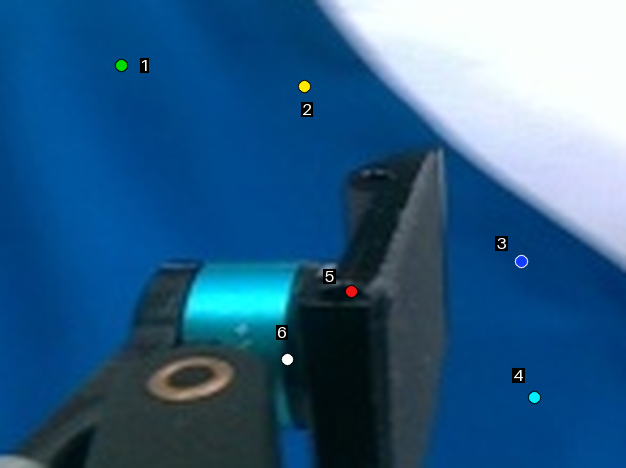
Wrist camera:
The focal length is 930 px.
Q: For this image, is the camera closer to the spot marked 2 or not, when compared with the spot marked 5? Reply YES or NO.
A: NO
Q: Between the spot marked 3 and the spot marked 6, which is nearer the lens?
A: the spot marked 6
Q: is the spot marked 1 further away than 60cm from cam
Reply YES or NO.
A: NO
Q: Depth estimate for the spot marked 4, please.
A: about 21.0cm
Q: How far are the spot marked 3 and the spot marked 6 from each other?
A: about 16.2cm
